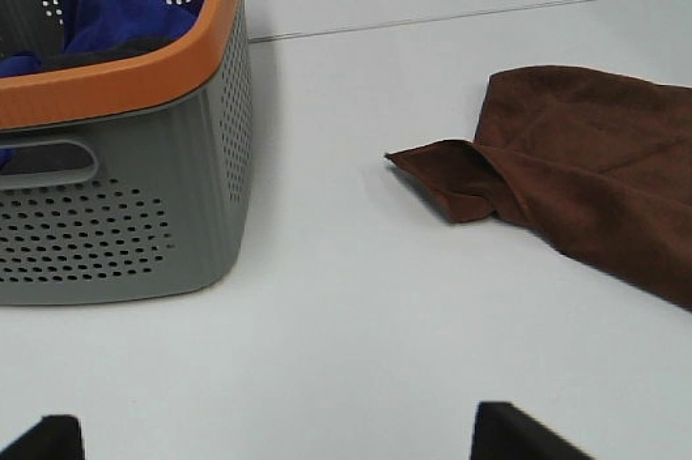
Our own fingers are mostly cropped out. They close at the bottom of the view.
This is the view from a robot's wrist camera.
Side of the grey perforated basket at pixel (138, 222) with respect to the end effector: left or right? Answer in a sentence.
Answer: In this image, the grey perforated basket at pixel (138, 222) sits on the gripper's left.
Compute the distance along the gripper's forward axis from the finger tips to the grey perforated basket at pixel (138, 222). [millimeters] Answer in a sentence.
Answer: The along-axis distance from the fingertips to the grey perforated basket at pixel (138, 222) works out to 298 millimeters.
